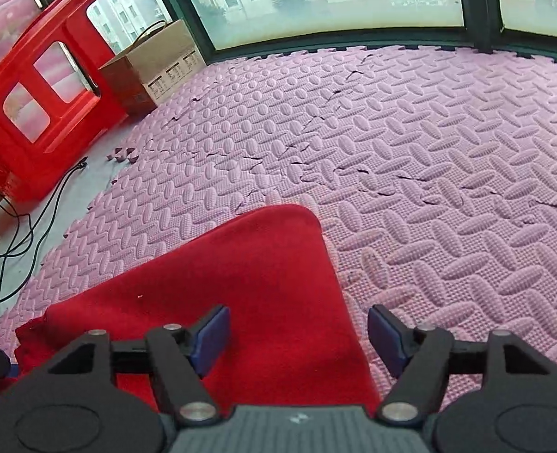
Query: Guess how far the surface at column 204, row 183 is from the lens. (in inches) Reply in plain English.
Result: The range from the camera to the surface at column 204, row 183 is 14.5 in.
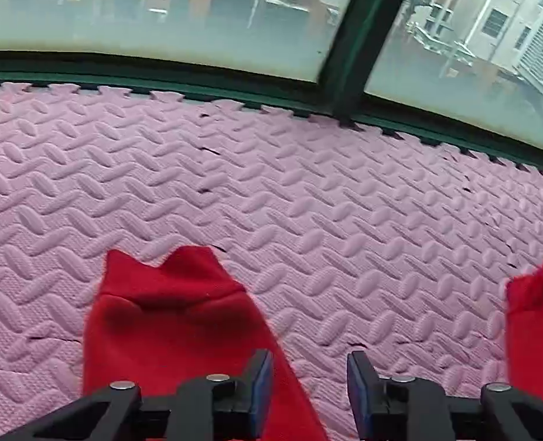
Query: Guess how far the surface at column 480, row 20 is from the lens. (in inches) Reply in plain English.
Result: The range from the camera to the surface at column 480, row 20 is 18.4 in.
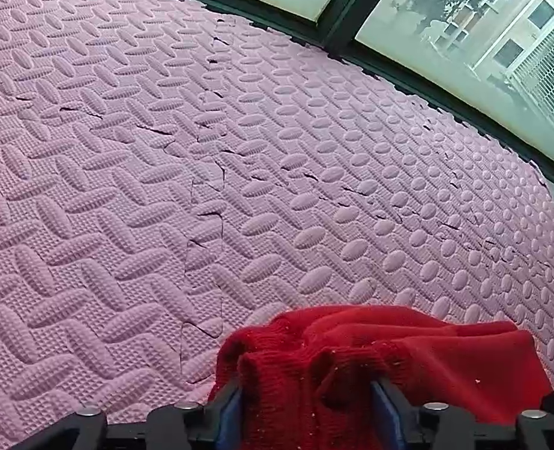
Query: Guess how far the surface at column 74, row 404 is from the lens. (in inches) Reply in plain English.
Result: The range from the camera to the surface at column 74, row 404 is 6.9 in.
